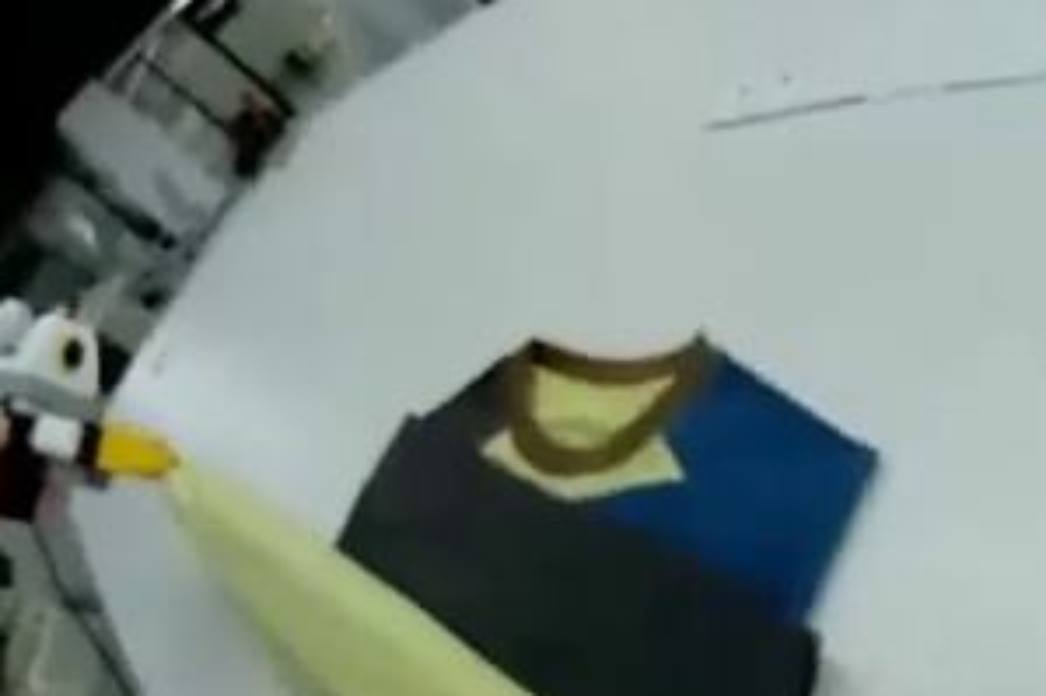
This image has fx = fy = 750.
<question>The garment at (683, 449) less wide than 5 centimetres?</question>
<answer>No.</answer>
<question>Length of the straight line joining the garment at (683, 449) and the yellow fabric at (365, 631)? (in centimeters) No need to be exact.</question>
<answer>16 centimetres.</answer>
